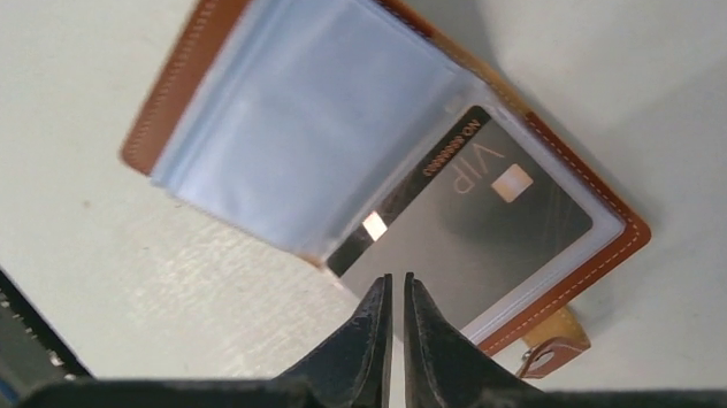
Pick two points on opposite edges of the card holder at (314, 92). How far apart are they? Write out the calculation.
Real size ≈ 14.8 cm
Edge pixels: (181, 35), (616, 264)
Size in pixels = √((616 − 181)² + (264 − 35)²) = 492 px
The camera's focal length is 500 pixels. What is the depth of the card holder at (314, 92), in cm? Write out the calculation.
Distance = focal length × real size / size in pixels = 500 × 14.8 / 492 = 15.0 cm
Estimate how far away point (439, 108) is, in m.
0.15
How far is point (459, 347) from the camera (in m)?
0.09
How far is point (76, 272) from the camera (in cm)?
25.7
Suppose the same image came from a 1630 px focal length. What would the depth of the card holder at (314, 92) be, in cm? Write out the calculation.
Distance = focal length × real size / size in pixels = 1630 × 14.8 / 492 = 49.0 cm
